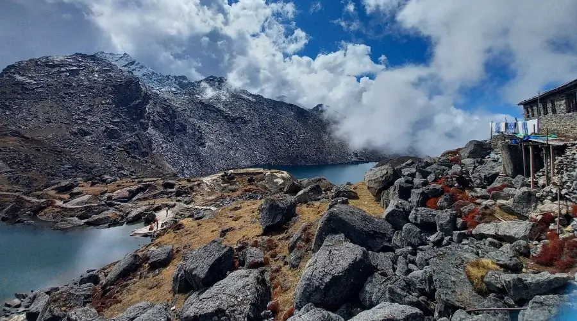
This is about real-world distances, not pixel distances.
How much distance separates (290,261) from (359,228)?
4.58 meters

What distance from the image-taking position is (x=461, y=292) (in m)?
9.45

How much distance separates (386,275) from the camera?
39.5 ft

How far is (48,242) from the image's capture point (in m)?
41.7

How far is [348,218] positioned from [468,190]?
10138 mm

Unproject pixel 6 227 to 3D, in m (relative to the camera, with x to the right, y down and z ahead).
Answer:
(-51.90, 12.31, 51.09)

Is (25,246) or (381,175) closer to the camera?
(381,175)

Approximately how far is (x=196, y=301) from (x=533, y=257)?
570 inches

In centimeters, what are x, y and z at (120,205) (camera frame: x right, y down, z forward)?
(-3490, 941, 5788)

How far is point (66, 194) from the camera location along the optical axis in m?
66.9

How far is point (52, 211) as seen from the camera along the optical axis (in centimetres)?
5641

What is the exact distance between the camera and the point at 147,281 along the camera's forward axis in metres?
20.5

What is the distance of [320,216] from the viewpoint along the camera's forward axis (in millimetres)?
21969

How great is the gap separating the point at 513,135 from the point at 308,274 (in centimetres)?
2095

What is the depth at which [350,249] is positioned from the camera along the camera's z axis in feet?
42.1

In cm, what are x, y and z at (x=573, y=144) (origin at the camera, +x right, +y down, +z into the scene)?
(1587, -91, 1548)

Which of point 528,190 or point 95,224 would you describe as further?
point 95,224

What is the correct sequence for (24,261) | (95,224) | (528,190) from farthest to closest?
1. (95,224)
2. (24,261)
3. (528,190)

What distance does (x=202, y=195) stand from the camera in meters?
59.8

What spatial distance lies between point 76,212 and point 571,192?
228 ft

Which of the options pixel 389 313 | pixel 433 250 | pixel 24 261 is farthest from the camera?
pixel 24 261

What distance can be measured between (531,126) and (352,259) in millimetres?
24200

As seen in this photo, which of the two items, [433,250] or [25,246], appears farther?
[25,246]
